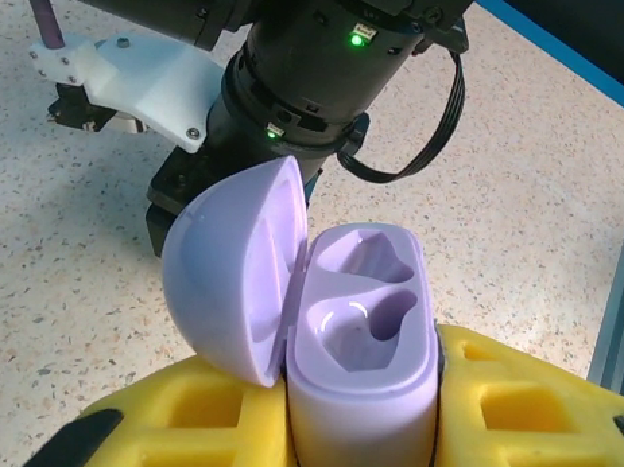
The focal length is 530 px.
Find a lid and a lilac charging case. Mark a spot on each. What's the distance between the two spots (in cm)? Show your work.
Lid: at (237, 244), depth ≈ 6.4 cm
Lilac charging case: at (336, 308), depth ≈ 7.6 cm
Offset across the image ≈ 1.6 cm
Depth offset = 7.6 - 6.4 = 1.2 cm
Total distance = sqrt(offset across the image^2 + depth offset^2) = sqrt(1.6^2 + 1.2^2) = 2.0 cm
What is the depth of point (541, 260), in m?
0.411
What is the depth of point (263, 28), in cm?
19.0
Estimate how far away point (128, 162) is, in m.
0.333
